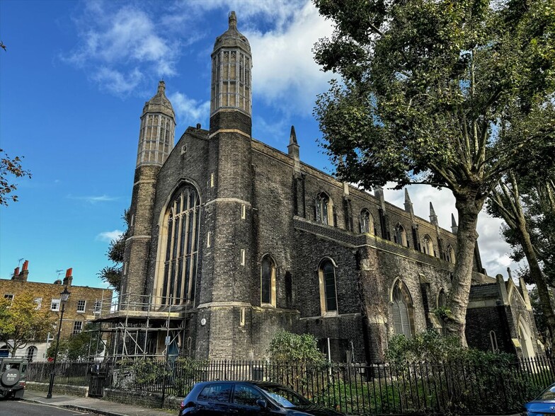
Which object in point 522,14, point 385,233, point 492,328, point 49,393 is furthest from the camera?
point 385,233

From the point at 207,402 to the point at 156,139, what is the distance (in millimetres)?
21201

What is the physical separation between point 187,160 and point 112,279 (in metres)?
17.3

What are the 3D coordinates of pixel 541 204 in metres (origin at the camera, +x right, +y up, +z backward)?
(14.60, 0.22, -21.38)

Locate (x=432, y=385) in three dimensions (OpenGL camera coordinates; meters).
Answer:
(4.05, -4.66, -10.10)

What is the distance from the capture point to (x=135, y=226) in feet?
80.0

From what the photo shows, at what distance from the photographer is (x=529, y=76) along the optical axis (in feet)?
38.9

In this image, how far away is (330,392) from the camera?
11.7 m

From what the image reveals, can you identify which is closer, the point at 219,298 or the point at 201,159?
the point at 219,298

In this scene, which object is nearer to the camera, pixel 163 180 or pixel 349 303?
pixel 349 303

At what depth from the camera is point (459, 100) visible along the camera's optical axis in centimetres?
1212

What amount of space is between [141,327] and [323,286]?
32.9 ft

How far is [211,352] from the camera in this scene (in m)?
16.4

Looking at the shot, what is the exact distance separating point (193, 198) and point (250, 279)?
6.96 m

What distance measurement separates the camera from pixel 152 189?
25.3 m

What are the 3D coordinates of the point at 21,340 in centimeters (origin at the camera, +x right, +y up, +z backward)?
(-2314, -1200, -3491)

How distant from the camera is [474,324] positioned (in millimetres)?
22766

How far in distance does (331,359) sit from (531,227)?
52.9 feet

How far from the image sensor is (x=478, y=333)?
22.5 metres

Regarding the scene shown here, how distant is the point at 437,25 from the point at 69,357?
29152mm

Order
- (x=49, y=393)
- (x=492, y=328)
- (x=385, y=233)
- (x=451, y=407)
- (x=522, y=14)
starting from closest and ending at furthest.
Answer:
1. (x=451, y=407)
2. (x=522, y=14)
3. (x=49, y=393)
4. (x=492, y=328)
5. (x=385, y=233)

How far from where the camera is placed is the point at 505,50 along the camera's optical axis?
1214 cm

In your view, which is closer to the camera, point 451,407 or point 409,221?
point 451,407
